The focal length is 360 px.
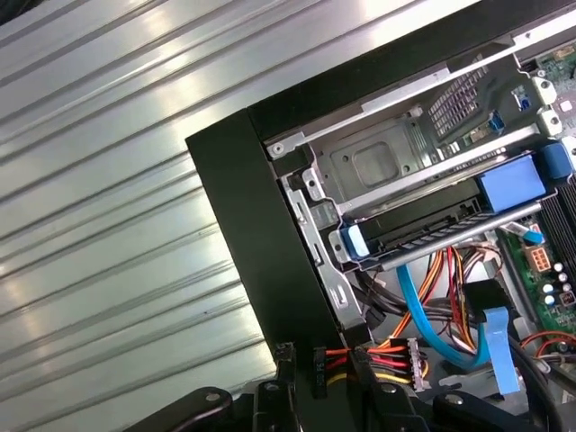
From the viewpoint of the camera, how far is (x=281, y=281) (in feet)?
0.571

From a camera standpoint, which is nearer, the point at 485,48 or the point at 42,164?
the point at 485,48

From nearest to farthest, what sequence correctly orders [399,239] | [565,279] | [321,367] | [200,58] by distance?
[321,367] → [399,239] → [565,279] → [200,58]

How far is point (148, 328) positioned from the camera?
1.195 feet

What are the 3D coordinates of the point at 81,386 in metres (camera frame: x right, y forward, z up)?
(-0.218, 0.371, -0.175)

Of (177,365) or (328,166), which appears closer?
(328,166)

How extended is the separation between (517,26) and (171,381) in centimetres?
39.2

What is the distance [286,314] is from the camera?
0.570ft

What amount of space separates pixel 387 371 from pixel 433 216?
81 mm

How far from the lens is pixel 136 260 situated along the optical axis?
0.366 meters

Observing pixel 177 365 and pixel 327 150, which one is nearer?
pixel 327 150

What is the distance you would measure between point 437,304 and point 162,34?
362 millimetres

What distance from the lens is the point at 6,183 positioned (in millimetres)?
380

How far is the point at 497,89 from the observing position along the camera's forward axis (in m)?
0.199

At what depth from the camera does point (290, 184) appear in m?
0.181

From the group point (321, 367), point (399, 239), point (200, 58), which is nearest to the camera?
point (321, 367)

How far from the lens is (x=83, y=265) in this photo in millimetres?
372

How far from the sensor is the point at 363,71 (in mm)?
167

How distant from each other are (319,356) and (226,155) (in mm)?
106

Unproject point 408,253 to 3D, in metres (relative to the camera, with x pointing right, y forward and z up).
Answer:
(0.065, 0.191, -0.018)

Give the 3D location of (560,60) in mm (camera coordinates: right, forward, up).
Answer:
(232, 300, 136)

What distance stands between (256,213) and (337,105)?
65 millimetres

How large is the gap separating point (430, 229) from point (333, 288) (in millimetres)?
60
